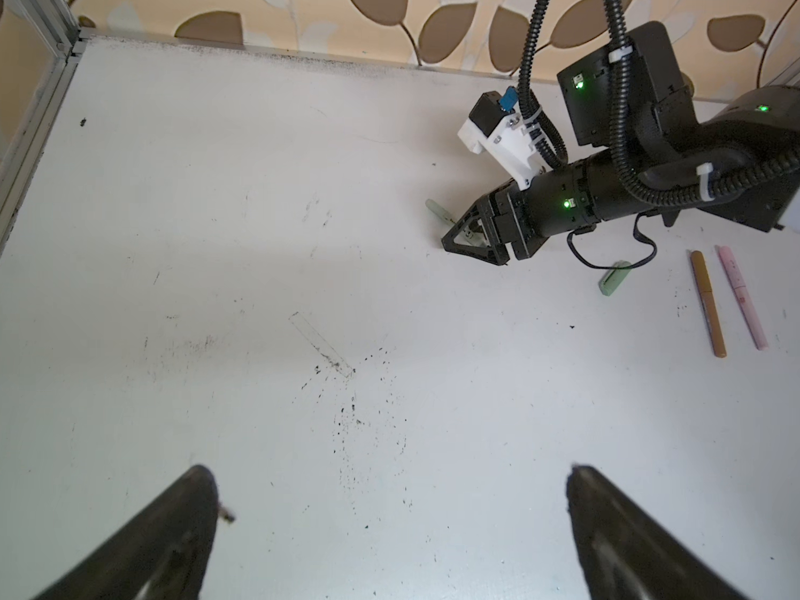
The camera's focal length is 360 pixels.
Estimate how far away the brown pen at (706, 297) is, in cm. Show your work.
Physical size ~ 13.7 cm
Edge pixels: (694, 250), (722, 358)
Size in pixels = sqrt((722 - 694)**2 + (358 - 250)**2) = 112 px
Distance = focal length * physical size / size in pixels = 360 * 13.7 / 112 = 44.0 cm
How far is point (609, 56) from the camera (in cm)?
23.5
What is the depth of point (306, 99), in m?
0.498
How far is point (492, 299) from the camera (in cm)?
41.3
